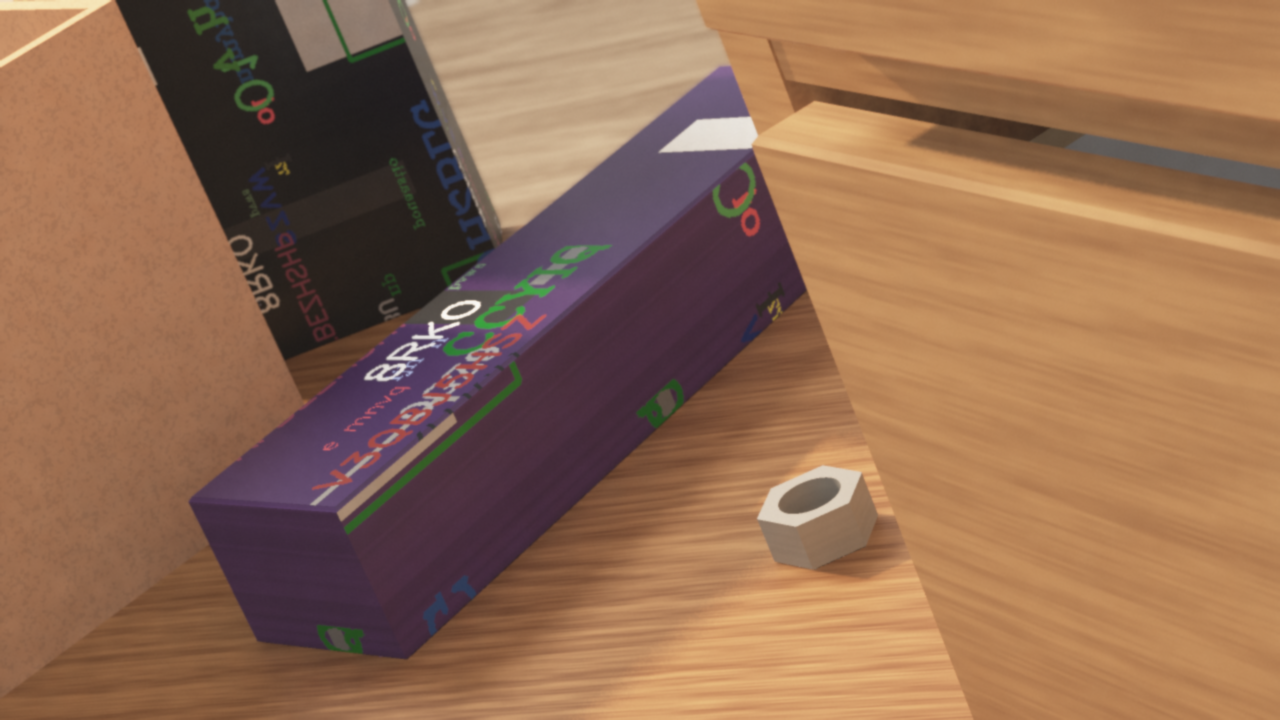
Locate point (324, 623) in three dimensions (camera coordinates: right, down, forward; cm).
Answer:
(-6.4, 5.4, 62.1)

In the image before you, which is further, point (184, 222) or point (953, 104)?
point (184, 222)

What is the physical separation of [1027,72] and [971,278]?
1.67 inches

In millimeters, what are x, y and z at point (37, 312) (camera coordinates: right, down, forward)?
(-131, -10, 664)

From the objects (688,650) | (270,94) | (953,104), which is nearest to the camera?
(953,104)

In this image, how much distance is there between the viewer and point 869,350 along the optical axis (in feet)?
1.370

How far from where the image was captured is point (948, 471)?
41.7cm

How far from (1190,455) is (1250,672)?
0.108 feet

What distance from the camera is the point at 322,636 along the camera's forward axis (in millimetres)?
624

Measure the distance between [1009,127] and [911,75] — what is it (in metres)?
0.054

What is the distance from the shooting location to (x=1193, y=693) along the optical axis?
1.287 feet

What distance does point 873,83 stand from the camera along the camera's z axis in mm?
404

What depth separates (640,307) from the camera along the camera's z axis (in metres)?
0.658

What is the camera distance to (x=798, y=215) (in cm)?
41.4

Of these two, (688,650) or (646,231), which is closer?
(688,650)

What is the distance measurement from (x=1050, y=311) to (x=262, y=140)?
41.4 cm

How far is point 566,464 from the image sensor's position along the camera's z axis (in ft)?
2.105

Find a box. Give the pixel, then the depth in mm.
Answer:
(508, 392), 629 mm
